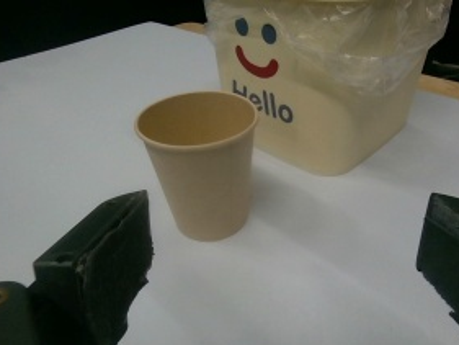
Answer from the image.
The range from the camera to the brown paper cup at <195, 126> is 253 mm.
For the brown paper cup at <195, 126>, the width is 57 mm.
Taking its longest dimension, the brown paper cup at <195, 126> measures about 100 mm.
